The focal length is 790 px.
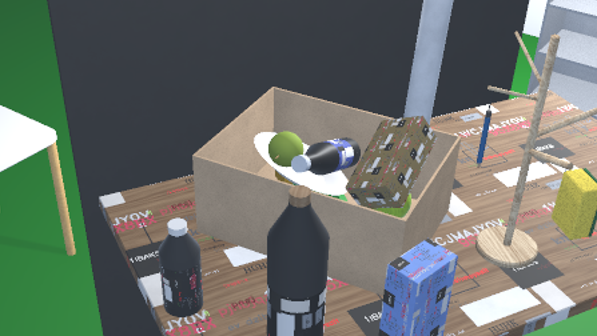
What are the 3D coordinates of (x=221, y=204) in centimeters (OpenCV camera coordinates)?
(-13.9, 6.6, 141.8)

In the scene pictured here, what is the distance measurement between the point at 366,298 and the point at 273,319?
0.242m

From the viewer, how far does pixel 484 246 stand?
4.748 feet

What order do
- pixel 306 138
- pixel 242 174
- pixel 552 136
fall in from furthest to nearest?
pixel 552 136, pixel 306 138, pixel 242 174

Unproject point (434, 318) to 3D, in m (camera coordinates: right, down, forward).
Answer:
(0.211, 0.232, 1.204)

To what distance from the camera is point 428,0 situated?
1.433 metres

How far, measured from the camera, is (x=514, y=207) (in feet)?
4.595

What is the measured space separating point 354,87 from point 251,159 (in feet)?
1.394

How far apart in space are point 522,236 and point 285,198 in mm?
473

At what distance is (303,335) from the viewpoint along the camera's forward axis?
45.40 inches

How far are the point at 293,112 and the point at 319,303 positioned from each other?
1.888 ft

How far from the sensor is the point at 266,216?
1381 millimetres

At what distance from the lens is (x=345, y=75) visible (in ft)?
6.181

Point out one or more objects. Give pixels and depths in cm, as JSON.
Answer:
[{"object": "box", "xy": [391, 163], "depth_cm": 132.7}, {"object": "bottle", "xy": [180, 271], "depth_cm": 123.6}]

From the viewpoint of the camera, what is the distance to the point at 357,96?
1.934 metres

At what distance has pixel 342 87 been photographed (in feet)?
6.230

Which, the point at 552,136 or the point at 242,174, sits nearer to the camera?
the point at 242,174
